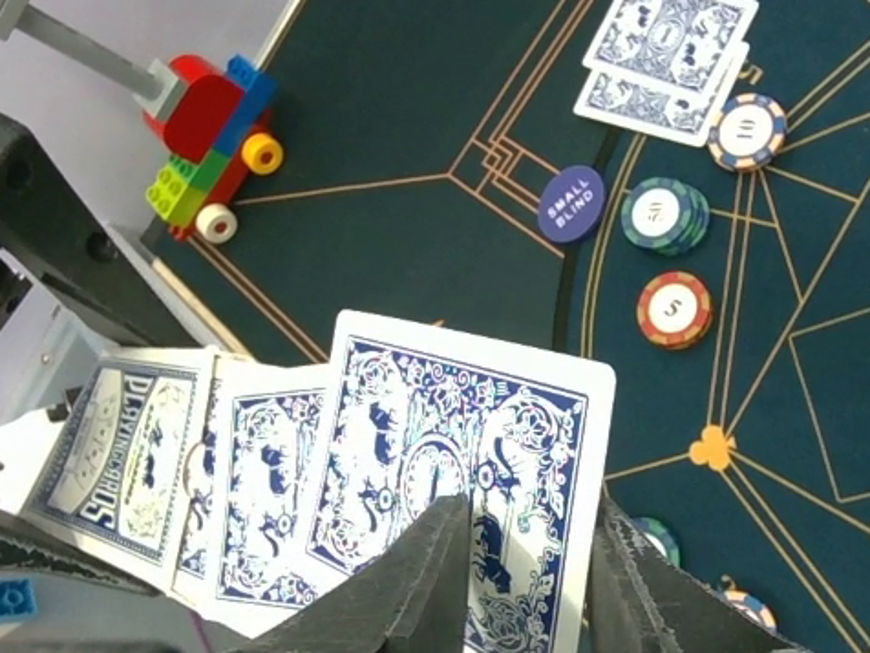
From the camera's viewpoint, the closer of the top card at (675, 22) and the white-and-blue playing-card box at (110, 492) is the white-and-blue playing-card box.
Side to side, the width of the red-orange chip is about 1.6 inches.
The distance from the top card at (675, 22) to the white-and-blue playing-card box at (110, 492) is 15.7 inches.
